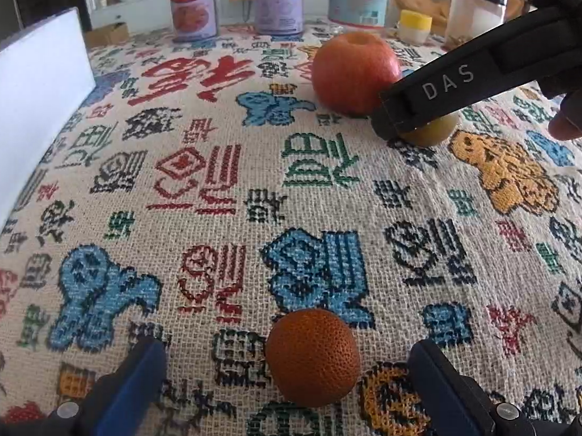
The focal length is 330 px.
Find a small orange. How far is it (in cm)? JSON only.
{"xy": [312, 357], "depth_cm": 8.7}
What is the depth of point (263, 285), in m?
0.133
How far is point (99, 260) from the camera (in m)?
0.140
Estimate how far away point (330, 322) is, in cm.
9.4
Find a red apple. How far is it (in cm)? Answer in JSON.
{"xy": [353, 65], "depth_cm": 18.0}
